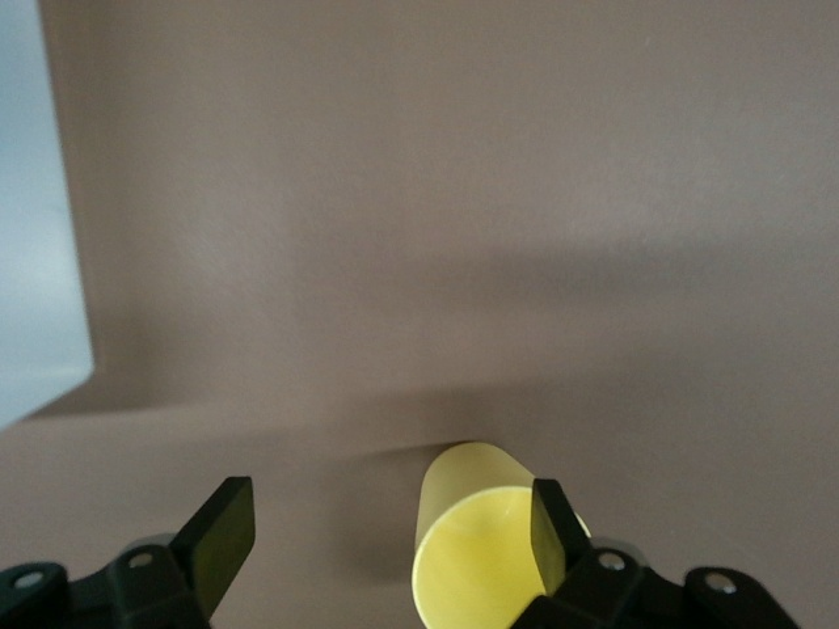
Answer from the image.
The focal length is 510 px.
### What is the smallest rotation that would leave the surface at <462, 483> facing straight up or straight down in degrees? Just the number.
82

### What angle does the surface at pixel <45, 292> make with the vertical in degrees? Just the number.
90

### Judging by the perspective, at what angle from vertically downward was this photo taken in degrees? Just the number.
7

